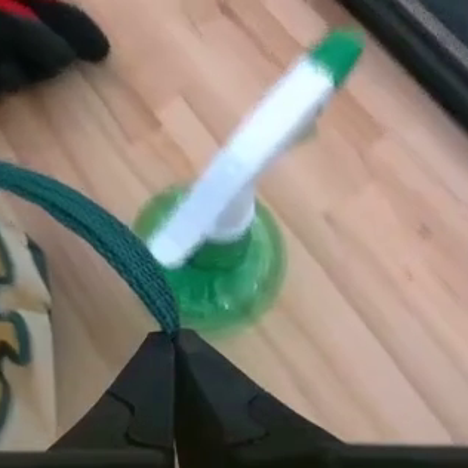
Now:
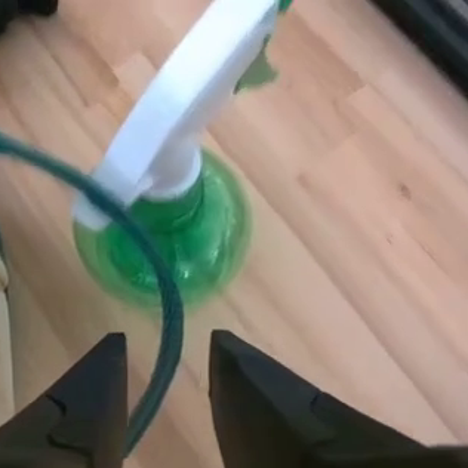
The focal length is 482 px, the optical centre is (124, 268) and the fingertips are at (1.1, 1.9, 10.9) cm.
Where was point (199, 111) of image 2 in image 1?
[260, 172]
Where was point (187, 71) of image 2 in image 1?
[255, 141]
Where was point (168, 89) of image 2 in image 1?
[239, 152]
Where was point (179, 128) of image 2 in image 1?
[244, 186]
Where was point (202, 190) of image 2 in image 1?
[250, 233]
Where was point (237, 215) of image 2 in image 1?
[274, 252]
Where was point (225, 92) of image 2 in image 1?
[283, 155]
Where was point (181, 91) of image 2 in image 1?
[249, 157]
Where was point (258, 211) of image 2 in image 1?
[292, 248]
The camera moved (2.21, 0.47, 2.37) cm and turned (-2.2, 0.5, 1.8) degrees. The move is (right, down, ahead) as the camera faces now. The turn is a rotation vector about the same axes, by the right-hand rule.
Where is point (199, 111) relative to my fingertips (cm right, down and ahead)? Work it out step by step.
Same point in image 1: (260, 172)
Lens distortion: small
Without the rotation = (260, 172) rotated by (2.2, -0.5, -1.8) degrees = (253, 149)
Parallax in x = 253 - 199 = 54 px
Pixels from centre = 253 - 124 = 129 px
Depth = (focal length * move right - pixels from centre * move ahead) / parallax = (482 * 2.21 - 129 * 2.37) / 54 = (1065.22 - 305.73) / 54 = 759.49 / 54 = 14.1 cm
Right of the camera = (x - centre x) * depth / focal length = (199 - 124) * 14.1 / 482 = 2.2 cm
Down from the camera = (y - centre y) * depth / focal length = (111 - 268) * 14.1 / 482 = -4.6 cm
Offset = (right, down, depth) - fingertips = (2.2, -4.6, 14.1) - (1.1, 1.9, 10.9) = (1.1, -6.5, 3.2) cm
Between the fingers? no
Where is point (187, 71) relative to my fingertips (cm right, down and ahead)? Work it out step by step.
Same point in image 1: (255, 141)
Lens distortion: small
Without the rotation = (255, 141) rotated by (2.2, -0.5, -1.8) degrees = (248, 117)
Parallax in x = 248 - 187 = 61 px
Pixels from centre = 248 - 124 = 124 px
Depth = (focal length * move right - pixels from centre * move ahead) / parallax = (482 * 2.21 - 124 * 2.37) / 61 = (1065.22 - 293.88) / 61 = 771.34 / 61 = 12.6 cm
Right of the camera = (x - centre x) * depth / focal length = (187 - 124) * 12.6 / 482 = 1.6 cm
Down from the camera = (y - centre y) * depth / focal length = (71 - 268) * 12.6 / 482 = -5.1 cm
Offset = (right, down, depth) - fingertips = (1.6, -5.1, 12.6) - (1.1, 1.9, 10.9) = (0.5, -7.0, 1.7) cm
Between the fingers? no
